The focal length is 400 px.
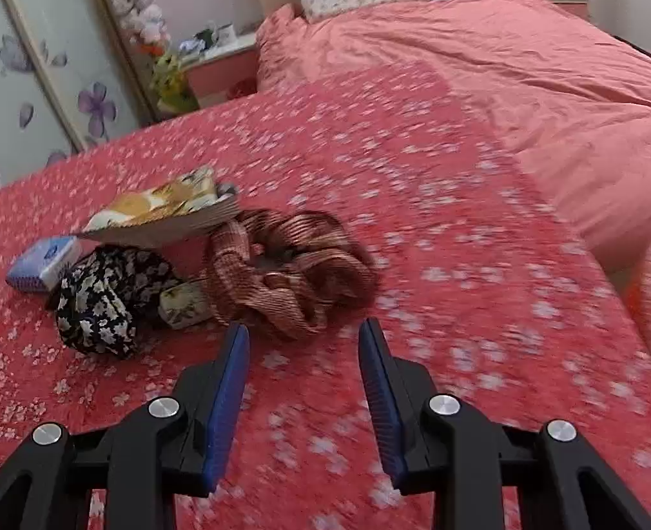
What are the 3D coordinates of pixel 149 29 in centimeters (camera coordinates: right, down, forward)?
(-89.9, -119.8, 163.7)

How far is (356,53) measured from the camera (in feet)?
3.797

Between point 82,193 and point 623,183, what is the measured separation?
79.4 cm

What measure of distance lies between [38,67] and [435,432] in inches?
68.50

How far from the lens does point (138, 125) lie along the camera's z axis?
1.970 m

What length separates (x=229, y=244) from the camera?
0.194 meters

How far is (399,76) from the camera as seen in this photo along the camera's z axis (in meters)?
0.397

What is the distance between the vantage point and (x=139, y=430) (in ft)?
0.224

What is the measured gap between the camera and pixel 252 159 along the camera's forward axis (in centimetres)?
33.2

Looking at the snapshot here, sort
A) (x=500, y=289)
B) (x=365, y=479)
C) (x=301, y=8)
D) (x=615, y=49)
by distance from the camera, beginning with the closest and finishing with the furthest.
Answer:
(x=365, y=479) < (x=500, y=289) < (x=615, y=49) < (x=301, y=8)

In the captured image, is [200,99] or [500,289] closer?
[500,289]

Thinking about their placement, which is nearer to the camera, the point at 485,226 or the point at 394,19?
the point at 485,226

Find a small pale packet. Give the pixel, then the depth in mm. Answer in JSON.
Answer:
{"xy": [184, 306], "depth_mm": 202}

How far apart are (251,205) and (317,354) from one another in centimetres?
13.6

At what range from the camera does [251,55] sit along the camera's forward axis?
1.659 m

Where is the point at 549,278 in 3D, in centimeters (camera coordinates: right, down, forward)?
(11.9, 0.9, 18.7)

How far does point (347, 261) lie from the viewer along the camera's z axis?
18.3 centimetres

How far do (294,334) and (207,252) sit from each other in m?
0.065
